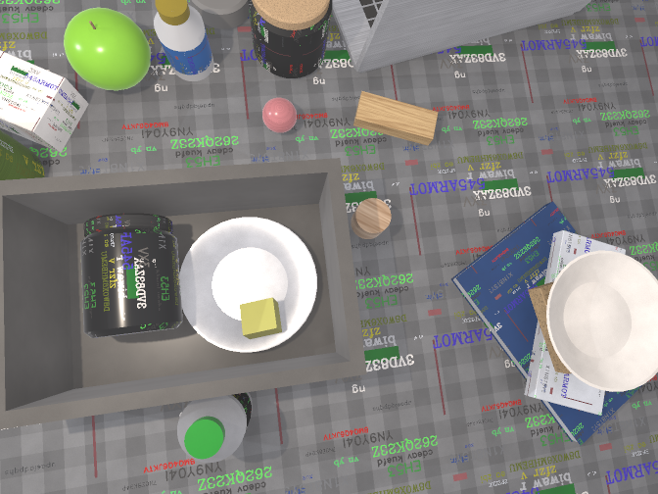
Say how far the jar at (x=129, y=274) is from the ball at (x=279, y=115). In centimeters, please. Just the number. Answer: 23.3
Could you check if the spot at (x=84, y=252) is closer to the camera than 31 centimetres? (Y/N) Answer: N
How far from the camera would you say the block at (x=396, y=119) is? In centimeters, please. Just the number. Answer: 54.7
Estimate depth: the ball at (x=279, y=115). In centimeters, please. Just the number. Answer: 51.8
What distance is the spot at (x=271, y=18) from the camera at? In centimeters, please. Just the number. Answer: 46.2
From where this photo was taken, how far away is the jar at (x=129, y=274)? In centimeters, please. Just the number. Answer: 42.6
